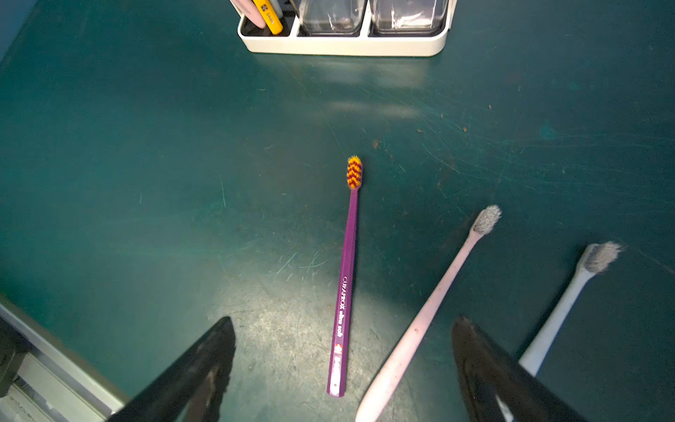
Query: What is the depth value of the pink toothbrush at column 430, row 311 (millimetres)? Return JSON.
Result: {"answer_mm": 188}
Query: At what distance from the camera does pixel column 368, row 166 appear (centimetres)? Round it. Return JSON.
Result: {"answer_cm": 23}
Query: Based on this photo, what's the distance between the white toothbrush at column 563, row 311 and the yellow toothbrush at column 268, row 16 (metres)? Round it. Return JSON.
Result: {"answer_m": 0.36}
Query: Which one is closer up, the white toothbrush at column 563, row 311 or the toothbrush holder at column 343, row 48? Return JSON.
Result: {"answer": "white toothbrush"}
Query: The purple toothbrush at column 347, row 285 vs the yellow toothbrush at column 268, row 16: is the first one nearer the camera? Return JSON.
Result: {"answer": true}
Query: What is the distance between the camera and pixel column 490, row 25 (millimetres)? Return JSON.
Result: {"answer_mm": 236}
